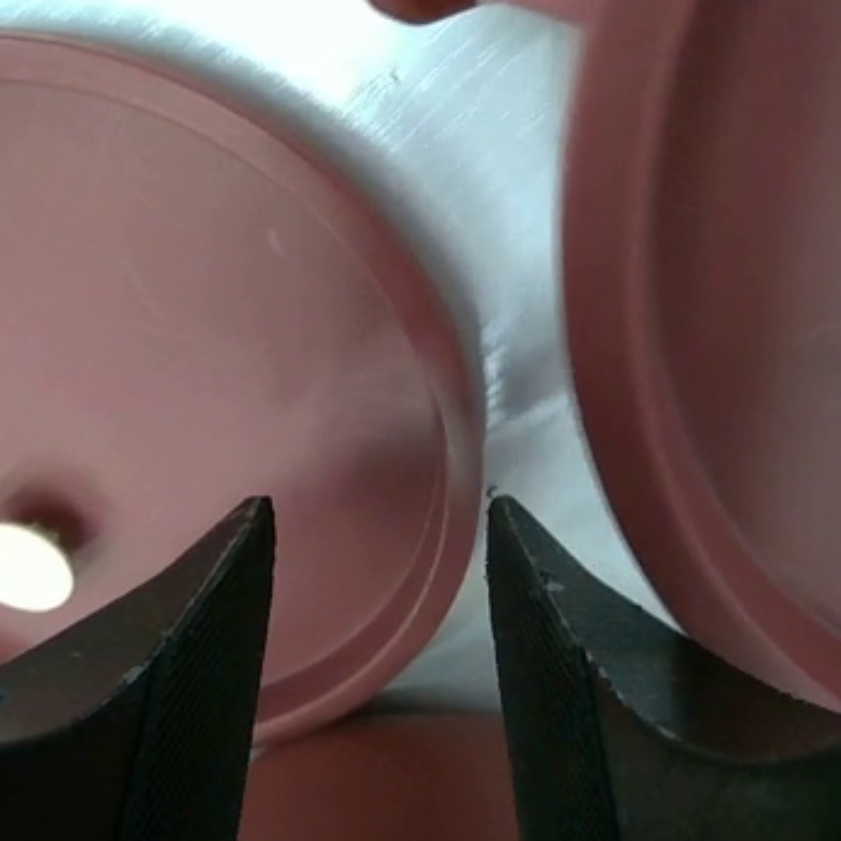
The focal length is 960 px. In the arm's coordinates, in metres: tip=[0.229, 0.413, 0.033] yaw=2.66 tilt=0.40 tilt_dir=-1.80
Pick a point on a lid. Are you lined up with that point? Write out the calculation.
Lid: at (6, 305)
Going straight down, the gripper lands at: (390, 433)
Gap right in the picture ≈ -0.067 m
Gap up in the picture ≈ 0.021 m
Picture right, in the arm's axes = (cos(yaw), sin(yaw)) = (cos(2.66), sin(2.66)) = (-0.886, 0.463)
Picture up, in the arm's axes = (-sin(yaw), cos(yaw)) = (-0.463, -0.886)
Move = gap right · picture right + gap up · picture up = -0.067 · (-0.886, 0.463) + 0.021 · (-0.463, -0.886) = (0.050, -0.050) m
Target = tip + move = (0.229, 0.413) + (0.050, -0.050) = (0.279, 0.363) m
Distance to move = √(0.050² + (-0.050)²) = 0.071 m
Lined up (within 0.02 m)? 0.071 ≥ 0.02, so no
